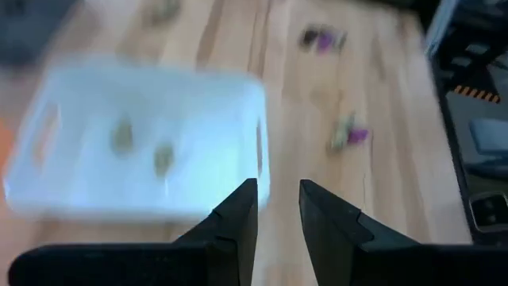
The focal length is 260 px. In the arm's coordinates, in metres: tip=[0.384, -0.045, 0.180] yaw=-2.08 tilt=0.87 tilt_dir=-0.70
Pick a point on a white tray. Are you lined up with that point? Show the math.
White tray: pixel (191, 110)
Where the gripper would land, going straight down: (227, 246)
Gap right in the picture ≈ -0.054 m
Gap up in the picture ≈ 0.148 m
Picture right, in the arm's axes = (cos(yaw), sin(yaw)) = (cos(-2.08), sin(-2.08)) = (-0.487, -0.873)
Picture up, in the arm's axes = (-sin(yaw), cos(yaw)) = (0.873, -0.487)
Move = gap right × picture right + gap up × picture up = -0.054 × (-0.487, -0.873) + 0.148 × (0.873, -0.487) = (0.156, -0.025) m
Target = tip + move = (0.384, -0.045) + (0.156, -0.025) = (0.540, -0.070) m
Distance to move = √(0.156² + (-0.025)²) = 0.158 m
Lined up (within 0.02 m)? 0.158 ≥ 0.02, so no
